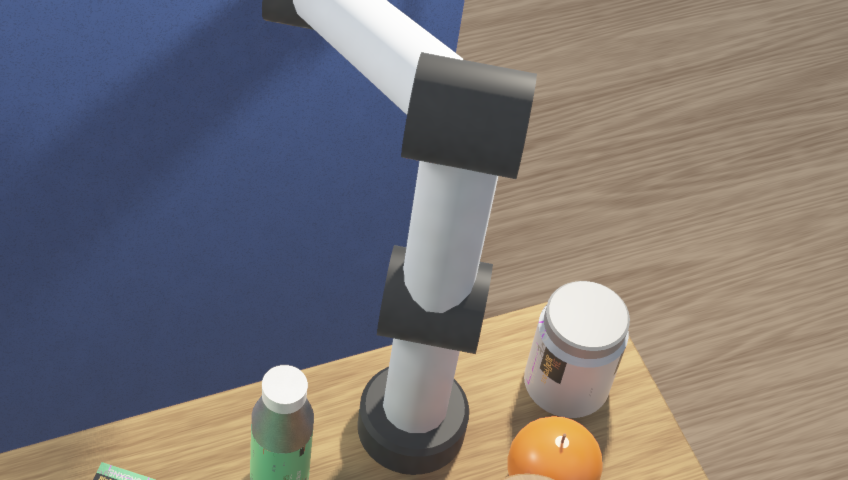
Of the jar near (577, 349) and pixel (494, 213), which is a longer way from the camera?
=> Pixel (494, 213).
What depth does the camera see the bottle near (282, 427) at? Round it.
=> It's 106 cm away.
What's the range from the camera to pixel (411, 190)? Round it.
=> Around 166 cm.
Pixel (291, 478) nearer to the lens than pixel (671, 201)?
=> yes
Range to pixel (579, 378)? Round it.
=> Close to 116 cm.
